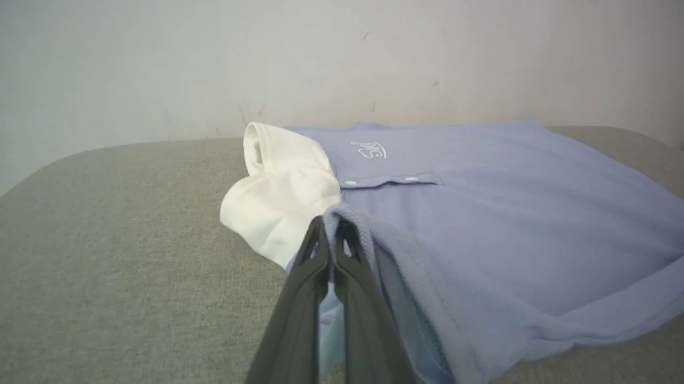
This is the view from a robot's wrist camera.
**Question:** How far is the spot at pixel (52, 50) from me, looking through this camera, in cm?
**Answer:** around 40.9 centimeters

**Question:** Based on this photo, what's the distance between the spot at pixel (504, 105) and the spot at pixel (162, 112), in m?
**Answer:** around 0.723 meters

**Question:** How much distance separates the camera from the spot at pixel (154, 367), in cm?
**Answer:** around 14.6 centimeters

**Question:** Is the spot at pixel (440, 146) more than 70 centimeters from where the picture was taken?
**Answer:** no

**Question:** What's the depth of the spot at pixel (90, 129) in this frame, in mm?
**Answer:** around 501 millimeters

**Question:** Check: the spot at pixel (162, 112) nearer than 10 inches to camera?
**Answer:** no

